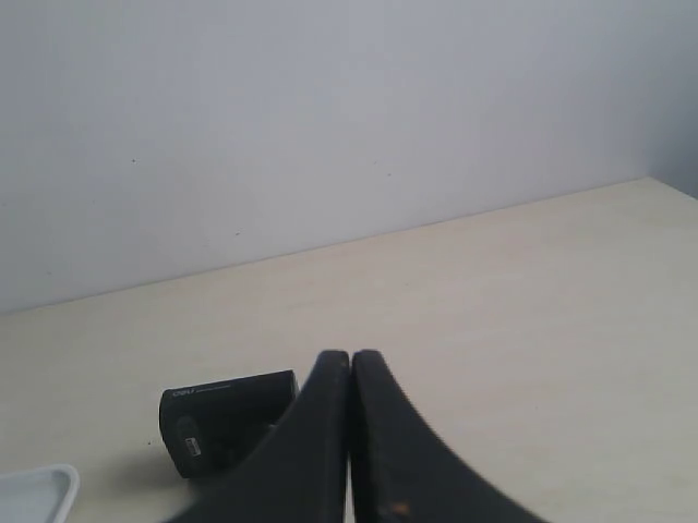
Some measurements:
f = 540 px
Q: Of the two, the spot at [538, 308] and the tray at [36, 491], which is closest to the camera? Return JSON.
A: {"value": "tray at [36, 491]"}
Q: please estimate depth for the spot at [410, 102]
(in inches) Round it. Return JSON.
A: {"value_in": 25}
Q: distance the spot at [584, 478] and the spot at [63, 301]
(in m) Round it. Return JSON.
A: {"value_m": 0.64}
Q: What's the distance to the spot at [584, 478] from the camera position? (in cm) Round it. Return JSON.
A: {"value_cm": 33}
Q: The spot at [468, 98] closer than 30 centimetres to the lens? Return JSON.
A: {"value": false}
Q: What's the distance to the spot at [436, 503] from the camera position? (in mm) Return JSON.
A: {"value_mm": 64}
